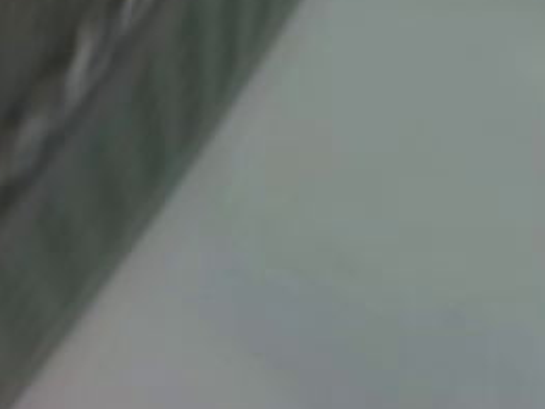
**Question:** From this vantage point, how far off is the surface at x=82, y=99?
**Answer:** 0.16 m

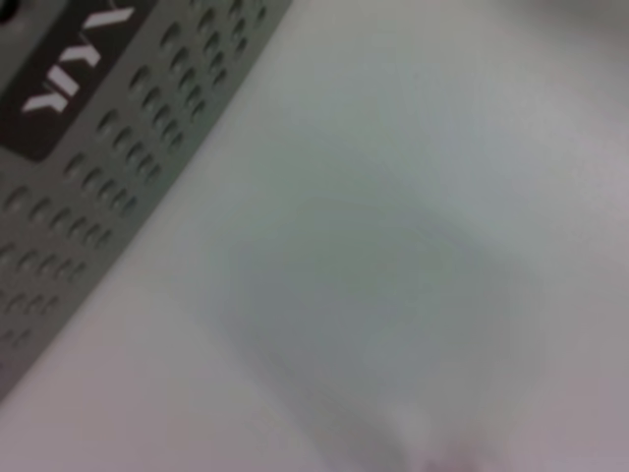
**Question:** From this vantage point, how far off is the surface at x=121, y=258?
**Answer:** 0.19 m

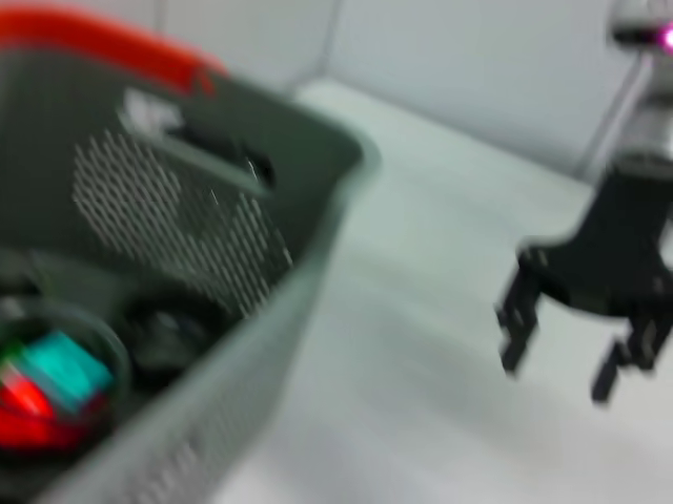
**Question:** From this vantage point, how far off is the surface at x=595, y=263?
**Answer:** 0.34 m

